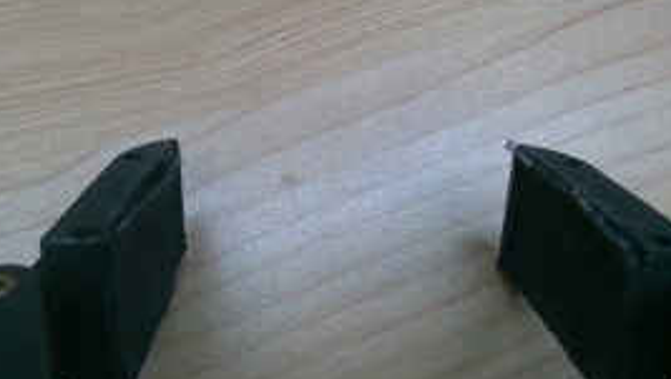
1. The spot at pixel (x=621, y=350) is how far from the camera? No need to be exact.
0.07 m.
2. Checking: how far is the spot at pixel (x=405, y=56) from the spot at pixel (x=456, y=124)? No need to be exact.
0.02 m.
3. What's the depth of the spot at pixel (x=405, y=56) in this frame? No need to be exact.
0.13 m.
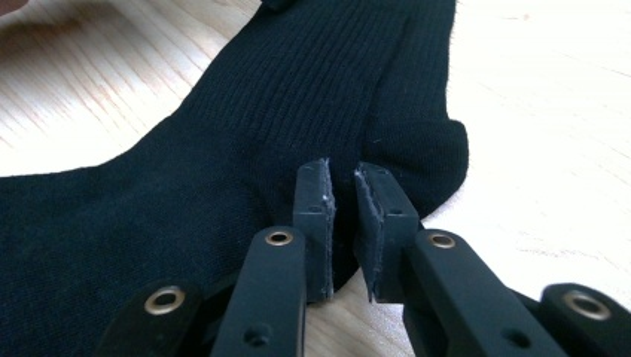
4. The spot at pixel (x=468, y=231) is how far from the camera? No need to be exact.
0.11 m.
5. Checking: how far is the spot at pixel (x=468, y=231) from the spot at pixel (x=201, y=180)? No need to be exact.
0.09 m.
6. What's the depth of the spot at pixel (x=466, y=66) in this frame? No need to be exact.
0.14 m.
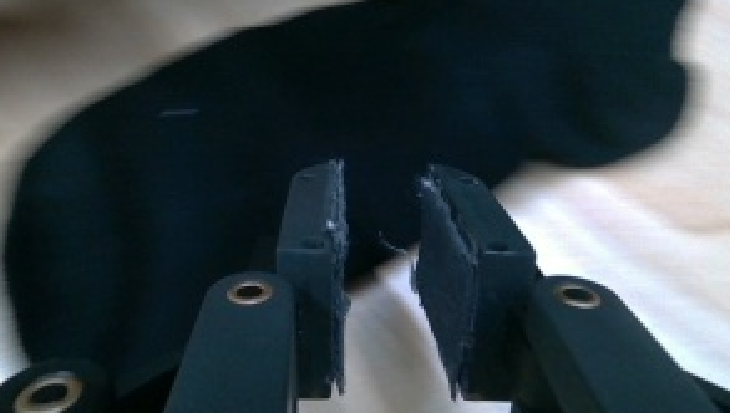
7. The spot at pixel (x=676, y=55) is how far from the camera? No need to be exact.
0.16 m.
8. Checking: how far is the spot at pixel (x=125, y=100) from the spot at pixel (x=1, y=250)? No need to be exact.
0.05 m.
9. What's the depth of the spot at pixel (x=125, y=100) in this frame? No need to be exact.
0.14 m.
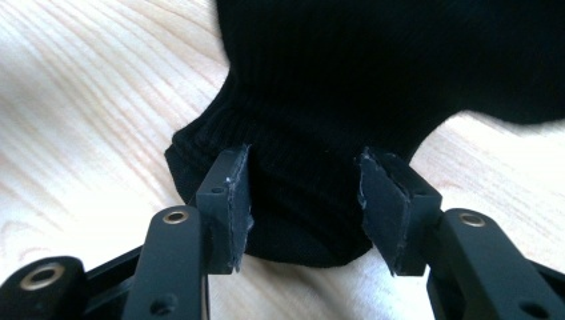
10. The spot at pixel (x=407, y=140) is how far from the camera? No need to be exact.
0.09 m.
11. Checking: how far is the spot at pixel (x=227, y=234) from the spot at pixel (x=424, y=303)? No need to be exact.
0.07 m.
12. What's the depth of the spot at pixel (x=203, y=194) in this frame? No need to be exact.
0.07 m.
